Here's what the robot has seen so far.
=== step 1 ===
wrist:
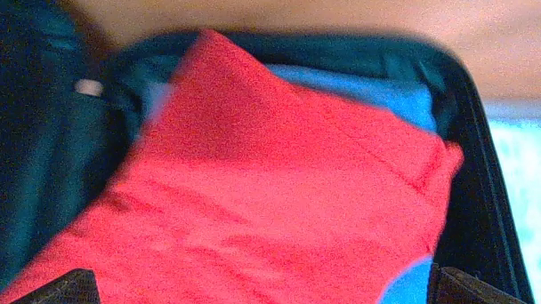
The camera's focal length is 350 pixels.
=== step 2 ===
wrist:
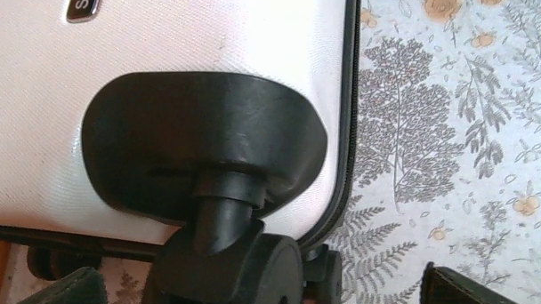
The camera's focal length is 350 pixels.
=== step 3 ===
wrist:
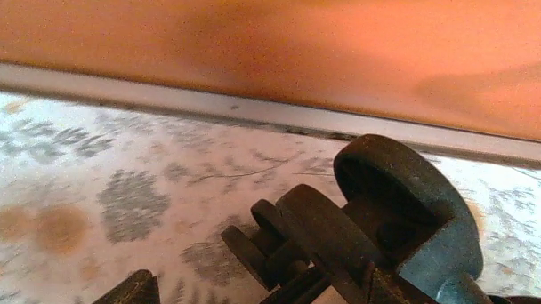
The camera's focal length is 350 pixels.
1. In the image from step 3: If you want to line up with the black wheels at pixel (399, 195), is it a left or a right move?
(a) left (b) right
b
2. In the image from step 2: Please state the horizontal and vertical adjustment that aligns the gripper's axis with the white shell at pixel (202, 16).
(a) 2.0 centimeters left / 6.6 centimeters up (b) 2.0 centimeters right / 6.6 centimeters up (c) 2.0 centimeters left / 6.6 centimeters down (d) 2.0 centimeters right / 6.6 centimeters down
a
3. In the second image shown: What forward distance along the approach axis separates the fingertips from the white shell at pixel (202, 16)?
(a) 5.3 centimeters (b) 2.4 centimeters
a
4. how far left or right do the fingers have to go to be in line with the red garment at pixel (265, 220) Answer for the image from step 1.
0.3 centimeters right
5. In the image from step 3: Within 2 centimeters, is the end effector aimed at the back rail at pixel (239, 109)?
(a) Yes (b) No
b
